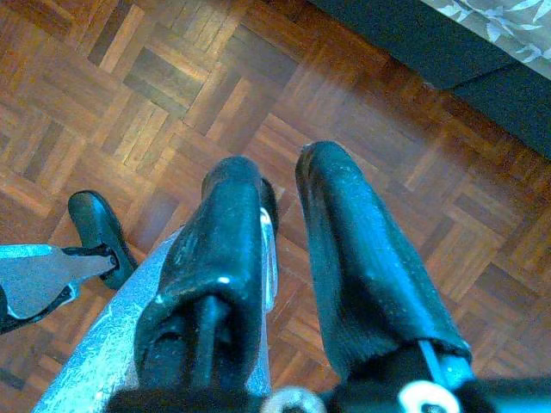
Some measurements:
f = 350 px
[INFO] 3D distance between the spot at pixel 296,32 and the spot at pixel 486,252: 56 cm
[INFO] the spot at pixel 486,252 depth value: 67 cm
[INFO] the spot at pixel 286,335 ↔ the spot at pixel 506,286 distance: 45 cm
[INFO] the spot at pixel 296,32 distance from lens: 62 cm
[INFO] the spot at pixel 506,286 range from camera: 68 cm
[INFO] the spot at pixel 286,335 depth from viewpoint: 69 cm
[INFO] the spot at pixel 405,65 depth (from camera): 62 cm
